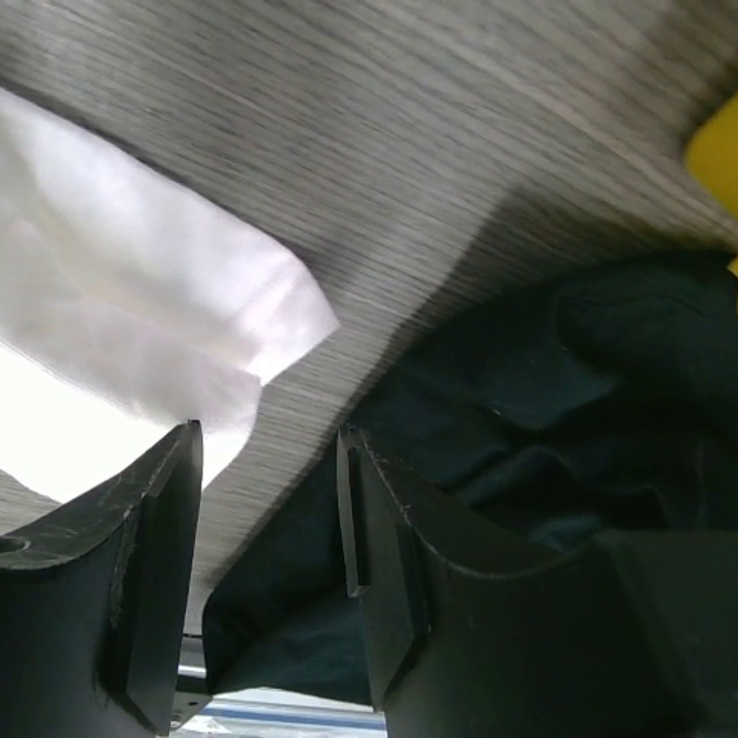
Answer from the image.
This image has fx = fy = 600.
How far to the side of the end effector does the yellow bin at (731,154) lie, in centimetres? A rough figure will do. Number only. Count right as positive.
10
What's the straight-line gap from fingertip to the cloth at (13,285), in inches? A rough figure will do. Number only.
3
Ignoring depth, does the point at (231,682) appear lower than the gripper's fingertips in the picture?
yes
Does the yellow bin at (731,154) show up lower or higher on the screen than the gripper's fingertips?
higher
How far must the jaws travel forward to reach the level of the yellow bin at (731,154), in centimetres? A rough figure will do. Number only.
4
